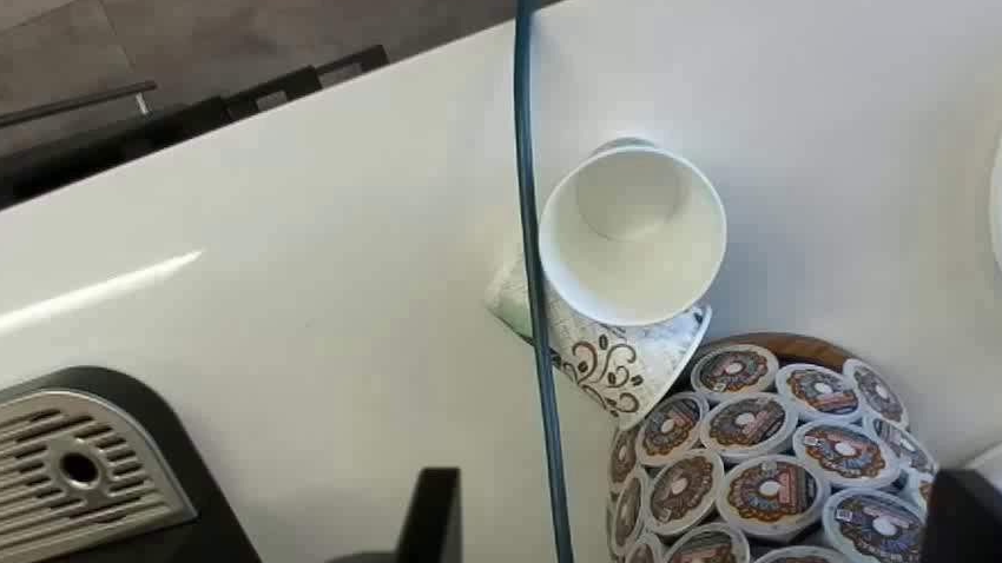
[request] Is the coffee pods at (769, 497) less than 2 cm wide?
Options: No | Yes
[reply] No
[request] With respect to the picture, does the coffee pods at (769, 497) head down or up to reach the stand at (783, 349)?
Options: up | down
[reply] up
